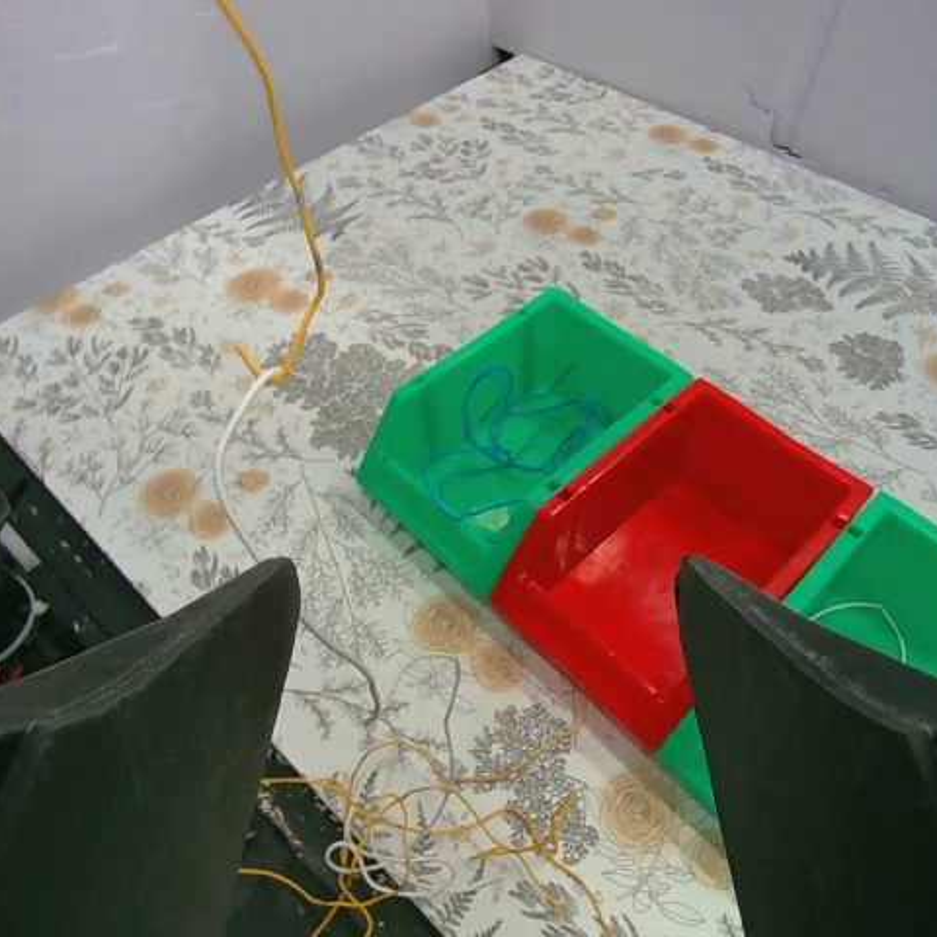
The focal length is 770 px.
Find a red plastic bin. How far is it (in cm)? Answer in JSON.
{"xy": [707, 483], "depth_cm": 48.6}
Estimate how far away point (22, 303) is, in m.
0.688
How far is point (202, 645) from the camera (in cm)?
10.1
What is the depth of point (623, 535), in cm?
48.8
